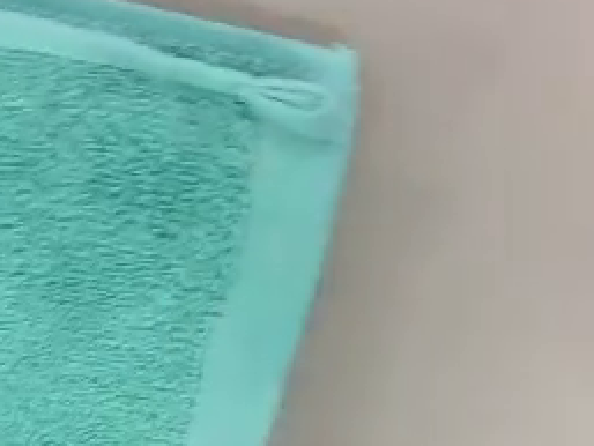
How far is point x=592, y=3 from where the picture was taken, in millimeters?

173 mm

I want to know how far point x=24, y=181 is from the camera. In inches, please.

6.8 in

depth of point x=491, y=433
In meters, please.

0.206 m

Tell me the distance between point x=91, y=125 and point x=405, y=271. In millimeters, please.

77 mm

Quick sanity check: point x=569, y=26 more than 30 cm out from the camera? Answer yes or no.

no

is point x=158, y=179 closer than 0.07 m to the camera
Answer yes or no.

no

